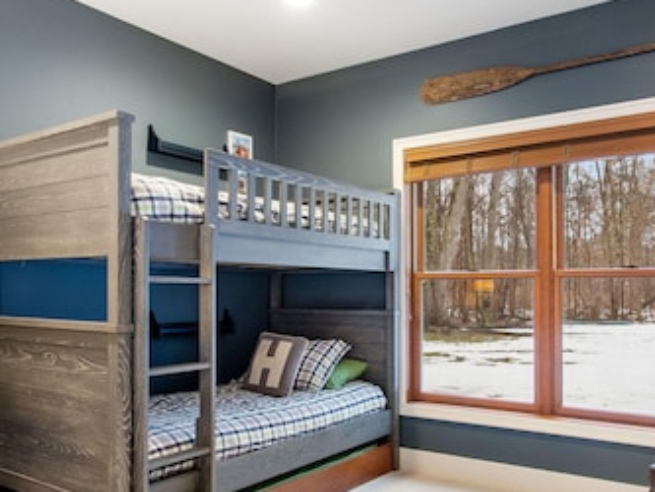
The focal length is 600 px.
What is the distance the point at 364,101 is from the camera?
4.13 metres

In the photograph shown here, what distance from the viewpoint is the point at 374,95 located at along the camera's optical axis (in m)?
4.09

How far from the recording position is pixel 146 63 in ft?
12.3

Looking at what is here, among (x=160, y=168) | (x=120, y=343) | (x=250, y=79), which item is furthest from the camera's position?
(x=250, y=79)

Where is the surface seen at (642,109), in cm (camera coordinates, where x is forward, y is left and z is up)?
(303, -163, 70)

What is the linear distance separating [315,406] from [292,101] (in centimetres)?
234

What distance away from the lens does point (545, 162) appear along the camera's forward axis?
132 inches

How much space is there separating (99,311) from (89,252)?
0.90 metres

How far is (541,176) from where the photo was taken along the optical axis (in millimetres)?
3436

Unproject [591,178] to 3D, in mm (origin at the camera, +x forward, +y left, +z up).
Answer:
(3290, -1488, 379)

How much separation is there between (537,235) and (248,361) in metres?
2.11

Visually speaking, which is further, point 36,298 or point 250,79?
point 250,79

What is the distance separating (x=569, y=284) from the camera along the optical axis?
10.8ft

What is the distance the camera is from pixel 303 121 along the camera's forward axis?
4.45 meters

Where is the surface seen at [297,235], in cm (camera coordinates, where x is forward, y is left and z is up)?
(305, 14, 5)

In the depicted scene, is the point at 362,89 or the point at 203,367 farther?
the point at 362,89

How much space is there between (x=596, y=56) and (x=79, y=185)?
8.72 feet

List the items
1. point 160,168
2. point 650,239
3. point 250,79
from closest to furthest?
point 650,239 < point 160,168 < point 250,79

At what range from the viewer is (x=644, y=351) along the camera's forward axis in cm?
306

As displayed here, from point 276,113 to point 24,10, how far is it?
71.5 inches

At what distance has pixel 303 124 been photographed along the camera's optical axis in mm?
4444

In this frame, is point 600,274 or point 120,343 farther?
point 600,274

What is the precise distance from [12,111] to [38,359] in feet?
4.16
